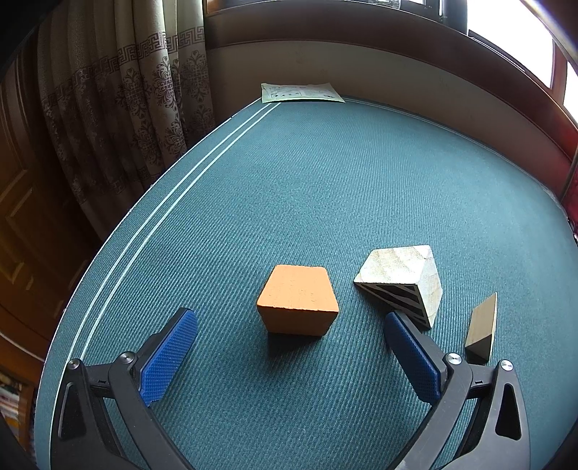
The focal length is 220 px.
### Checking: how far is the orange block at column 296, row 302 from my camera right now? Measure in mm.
Its depth is about 85 mm.

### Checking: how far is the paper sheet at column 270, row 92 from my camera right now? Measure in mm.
Its depth is about 343 mm.

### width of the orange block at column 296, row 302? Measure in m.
Approximately 0.031 m.

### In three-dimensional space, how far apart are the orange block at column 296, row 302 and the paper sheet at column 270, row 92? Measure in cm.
Just about 40.2 cm.

